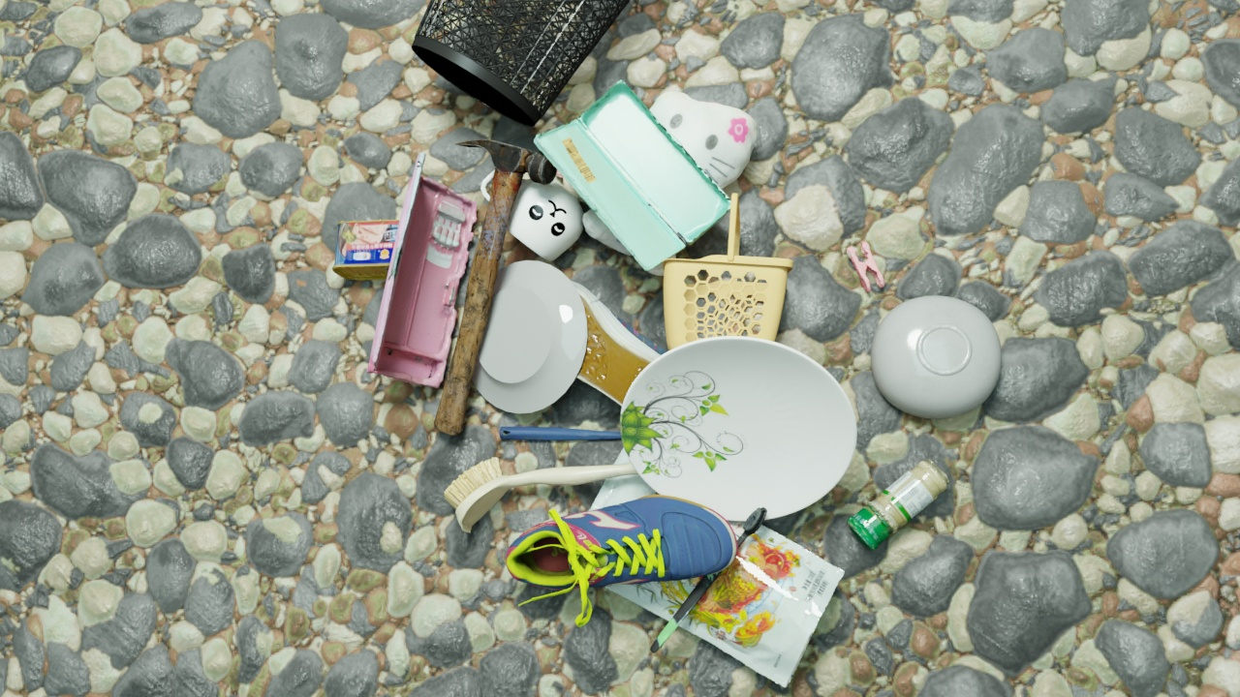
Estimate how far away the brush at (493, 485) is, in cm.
96.7
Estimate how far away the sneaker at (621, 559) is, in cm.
90.0
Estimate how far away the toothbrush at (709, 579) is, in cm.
90.7
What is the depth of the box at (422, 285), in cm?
98.6
